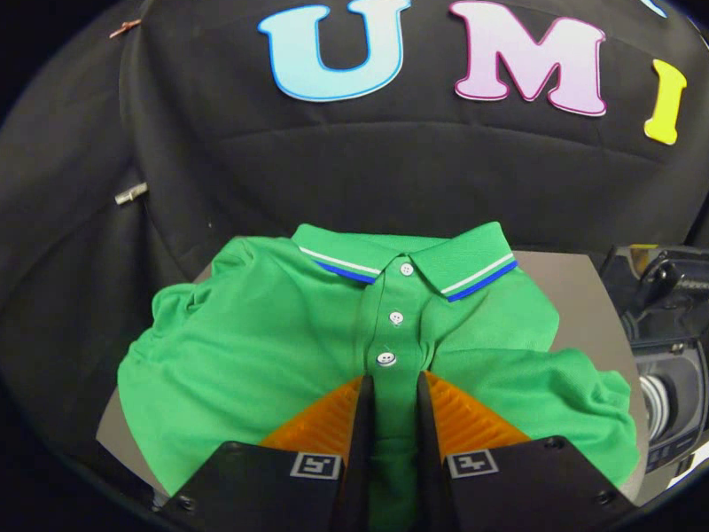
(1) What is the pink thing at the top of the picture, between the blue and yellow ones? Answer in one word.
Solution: Letter
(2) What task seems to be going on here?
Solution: A gripper seems to be handling a piece of clothing, perhaps to fold it.
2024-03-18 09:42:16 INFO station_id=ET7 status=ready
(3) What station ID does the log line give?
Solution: The station ID in the log line is ET7.
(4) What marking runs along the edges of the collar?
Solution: The collar has a white stripe and a blue stripe along its edges.
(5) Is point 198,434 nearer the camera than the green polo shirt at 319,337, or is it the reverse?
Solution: Point 198,434 is in front.
